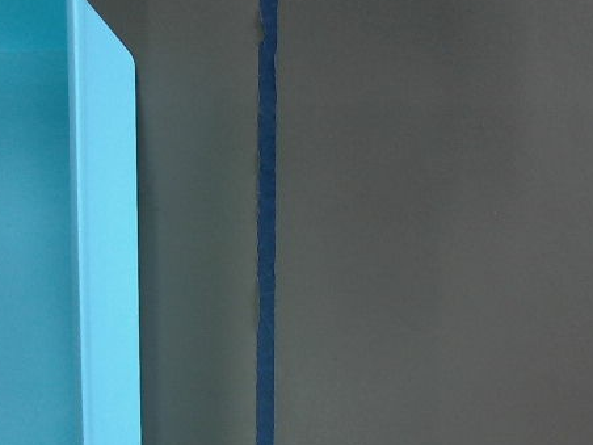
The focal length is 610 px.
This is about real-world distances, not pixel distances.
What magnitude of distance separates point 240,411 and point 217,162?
145mm

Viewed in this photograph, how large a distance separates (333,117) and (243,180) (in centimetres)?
6.3

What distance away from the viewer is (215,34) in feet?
1.138

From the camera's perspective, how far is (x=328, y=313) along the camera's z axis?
34.8 cm

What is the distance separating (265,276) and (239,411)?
0.265ft

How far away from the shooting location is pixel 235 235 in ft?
1.145

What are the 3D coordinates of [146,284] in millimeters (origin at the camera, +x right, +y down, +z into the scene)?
(-87, 36, 352)

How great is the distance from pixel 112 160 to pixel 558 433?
28.7 centimetres

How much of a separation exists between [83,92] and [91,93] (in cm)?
1.1

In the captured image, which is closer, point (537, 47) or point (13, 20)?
point (13, 20)

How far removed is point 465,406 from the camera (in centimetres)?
34.5

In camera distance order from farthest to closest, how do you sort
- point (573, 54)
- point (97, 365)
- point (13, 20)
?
point (573, 54), point (13, 20), point (97, 365)

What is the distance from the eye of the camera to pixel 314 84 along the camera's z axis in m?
0.345

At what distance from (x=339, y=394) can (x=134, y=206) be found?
0.521 feet

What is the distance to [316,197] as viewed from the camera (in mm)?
346

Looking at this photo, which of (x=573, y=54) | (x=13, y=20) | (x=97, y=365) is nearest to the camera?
(x=97, y=365)

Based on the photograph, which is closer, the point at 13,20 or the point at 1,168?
the point at 13,20

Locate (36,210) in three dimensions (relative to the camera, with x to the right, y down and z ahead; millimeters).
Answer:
(-150, -7, 350)

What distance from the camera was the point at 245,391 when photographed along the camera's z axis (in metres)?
0.351

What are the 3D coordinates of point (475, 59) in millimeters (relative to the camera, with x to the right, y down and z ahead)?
(100, -90, 340)

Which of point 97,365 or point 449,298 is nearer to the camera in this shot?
point 97,365

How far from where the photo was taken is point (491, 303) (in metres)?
0.343

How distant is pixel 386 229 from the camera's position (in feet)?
1.132
